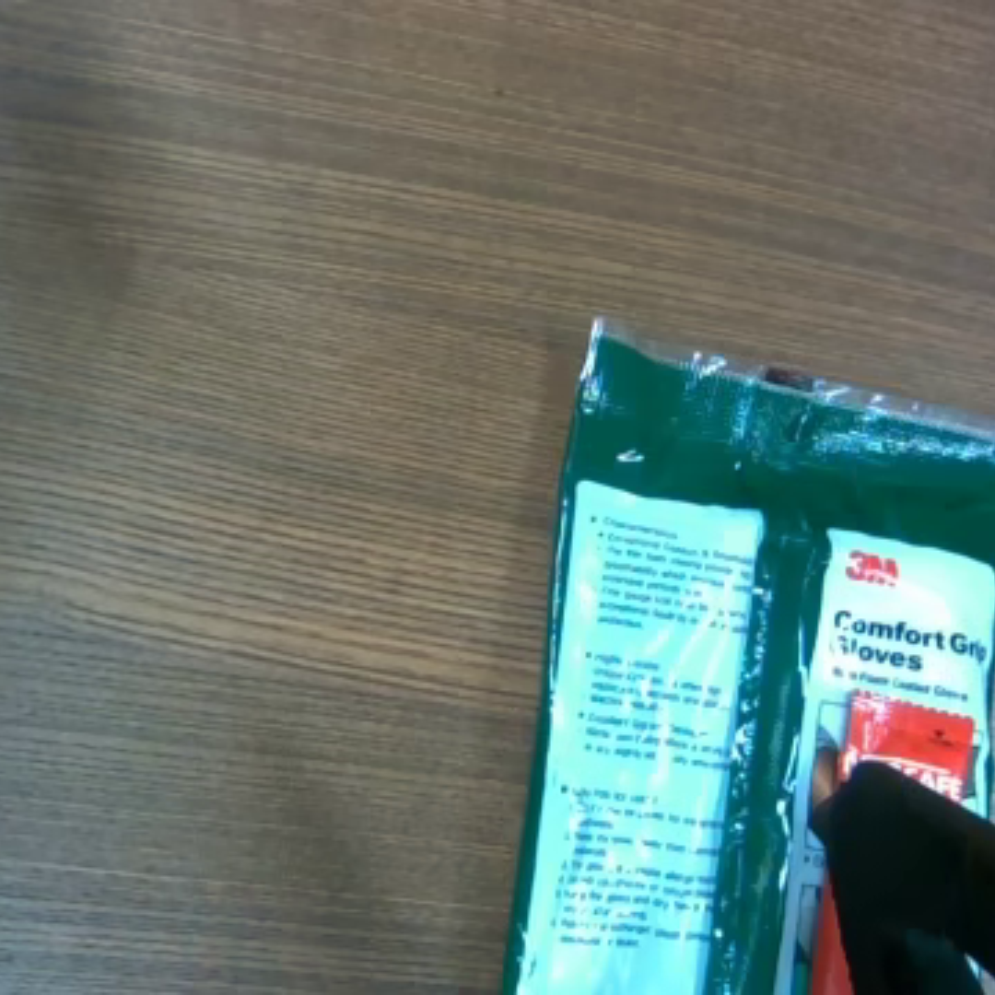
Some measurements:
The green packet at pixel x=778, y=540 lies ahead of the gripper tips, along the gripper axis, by 14.1 centimetres.
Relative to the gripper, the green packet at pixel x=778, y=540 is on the right.
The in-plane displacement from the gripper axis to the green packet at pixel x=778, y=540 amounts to 10.9 centimetres right and 4.4 centimetres down.
